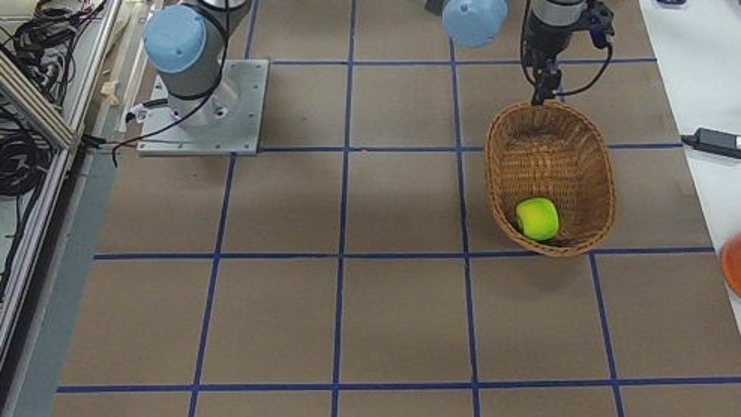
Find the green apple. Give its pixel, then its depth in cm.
(537, 218), 100.0 cm
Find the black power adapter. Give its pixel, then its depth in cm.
(725, 143), 125.0 cm
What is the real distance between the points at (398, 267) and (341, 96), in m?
0.430
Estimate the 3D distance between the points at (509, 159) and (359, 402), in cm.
55.3
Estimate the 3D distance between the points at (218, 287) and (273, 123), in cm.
37.8
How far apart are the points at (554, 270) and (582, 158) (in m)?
0.246
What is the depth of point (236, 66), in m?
1.276
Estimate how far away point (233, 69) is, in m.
1.270
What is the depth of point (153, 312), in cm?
101.0
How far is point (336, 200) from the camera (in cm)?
112.2
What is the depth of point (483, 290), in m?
1.028
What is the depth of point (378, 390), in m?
0.944
